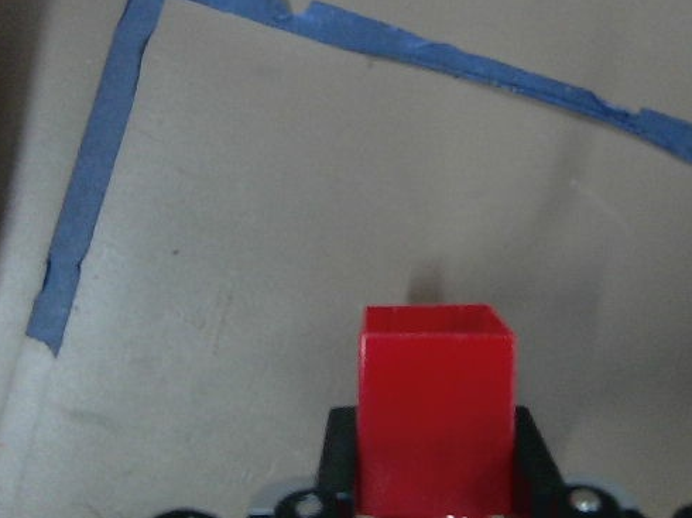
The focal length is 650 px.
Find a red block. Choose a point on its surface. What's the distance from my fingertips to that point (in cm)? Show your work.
Where the fingertips would meet: at (429, 452), depth ~ 16.0 cm
Red block: at (438, 363), depth ~ 12.7 cm
Ahead = object depth - fingertip depth = 12.7 - 16.0 = -3.3 cm
Right of the fingertips ~ -0.1 cm
Down from the fingertips ~ -3.0 cm
Total distance = sqrt(ahead**2 + right**2 + down**2) = sqrt((-3.3)**2 + (-0.1)**2 + (-3.0)**2) = 4.5 cm
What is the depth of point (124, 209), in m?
0.17
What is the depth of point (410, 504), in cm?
12.6
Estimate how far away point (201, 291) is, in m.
0.17
